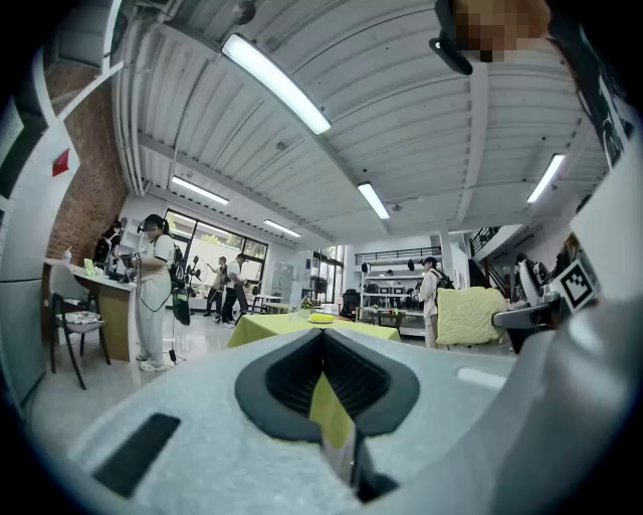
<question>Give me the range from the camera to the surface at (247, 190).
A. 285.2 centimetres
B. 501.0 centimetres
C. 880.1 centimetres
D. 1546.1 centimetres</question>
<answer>A</answer>
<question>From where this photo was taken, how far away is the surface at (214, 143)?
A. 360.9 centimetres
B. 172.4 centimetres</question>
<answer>B</answer>
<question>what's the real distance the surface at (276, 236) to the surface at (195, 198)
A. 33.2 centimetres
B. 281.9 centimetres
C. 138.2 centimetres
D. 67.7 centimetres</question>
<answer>B</answer>
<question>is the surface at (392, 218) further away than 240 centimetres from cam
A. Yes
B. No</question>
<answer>A</answer>
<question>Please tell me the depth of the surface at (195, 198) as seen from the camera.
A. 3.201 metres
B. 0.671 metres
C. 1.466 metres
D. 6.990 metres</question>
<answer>A</answer>
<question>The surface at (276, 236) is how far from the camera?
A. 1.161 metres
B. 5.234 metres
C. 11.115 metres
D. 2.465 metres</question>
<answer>B</answer>
